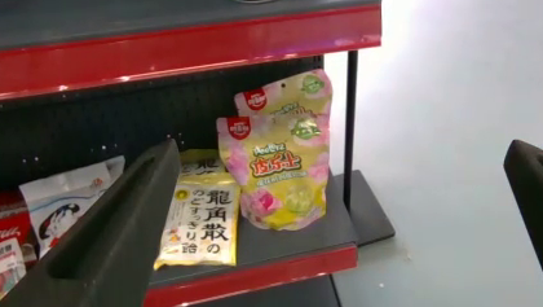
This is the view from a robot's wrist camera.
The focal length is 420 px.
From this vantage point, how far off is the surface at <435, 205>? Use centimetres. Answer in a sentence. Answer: The surface at <435, 205> lies at roughly 144.1 cm from the camera.
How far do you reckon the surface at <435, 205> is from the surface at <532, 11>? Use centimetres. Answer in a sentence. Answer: The real-world distance between the surface at <435, 205> and the surface at <532, 11> is approximately 168.5 cm.
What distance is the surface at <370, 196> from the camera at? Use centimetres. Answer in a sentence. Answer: The camera is separated from the surface at <370, 196> by 144.0 cm.
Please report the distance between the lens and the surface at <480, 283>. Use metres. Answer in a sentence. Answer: Looking through the camera, the surface at <480, 283> is about 1.217 m away.
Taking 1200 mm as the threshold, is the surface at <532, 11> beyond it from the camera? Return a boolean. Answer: True
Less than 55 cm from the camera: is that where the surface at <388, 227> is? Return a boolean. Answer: False
